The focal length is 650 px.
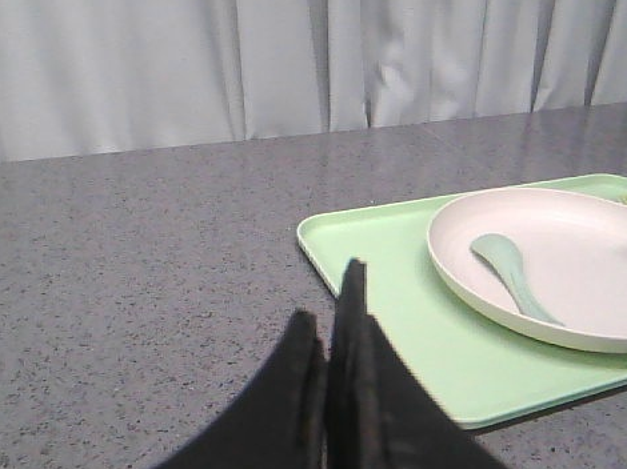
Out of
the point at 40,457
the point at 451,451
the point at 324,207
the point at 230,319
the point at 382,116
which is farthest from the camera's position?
the point at 382,116

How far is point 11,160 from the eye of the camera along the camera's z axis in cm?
72.3

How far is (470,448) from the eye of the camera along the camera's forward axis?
0.077m

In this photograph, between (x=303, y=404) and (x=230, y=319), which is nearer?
(x=303, y=404)

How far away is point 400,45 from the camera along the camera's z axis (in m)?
0.807

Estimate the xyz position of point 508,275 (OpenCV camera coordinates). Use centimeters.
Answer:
(15.4, 3.2, 51.0)

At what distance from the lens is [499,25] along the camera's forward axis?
84.3 centimetres

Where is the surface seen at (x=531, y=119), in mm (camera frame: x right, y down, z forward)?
(302, -160, 891)

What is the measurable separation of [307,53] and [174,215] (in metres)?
0.276

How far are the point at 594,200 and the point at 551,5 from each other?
397 millimetres

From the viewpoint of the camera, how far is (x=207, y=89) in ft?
2.474

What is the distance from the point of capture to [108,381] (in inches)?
16.50

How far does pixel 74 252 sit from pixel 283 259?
0.570 feet

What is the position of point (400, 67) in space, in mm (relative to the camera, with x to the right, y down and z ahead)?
(111, -213, 821)

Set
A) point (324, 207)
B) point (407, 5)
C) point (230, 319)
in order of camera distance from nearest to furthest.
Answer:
point (230, 319) < point (324, 207) < point (407, 5)

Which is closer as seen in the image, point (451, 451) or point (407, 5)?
point (451, 451)

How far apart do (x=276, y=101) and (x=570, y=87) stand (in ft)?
1.461

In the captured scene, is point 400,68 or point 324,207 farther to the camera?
point 400,68

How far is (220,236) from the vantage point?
23.00 inches

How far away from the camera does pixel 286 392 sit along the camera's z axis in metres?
0.090

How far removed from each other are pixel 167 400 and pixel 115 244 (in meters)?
0.205

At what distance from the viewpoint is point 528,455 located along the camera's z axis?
0.371 meters

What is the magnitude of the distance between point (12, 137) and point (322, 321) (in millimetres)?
436
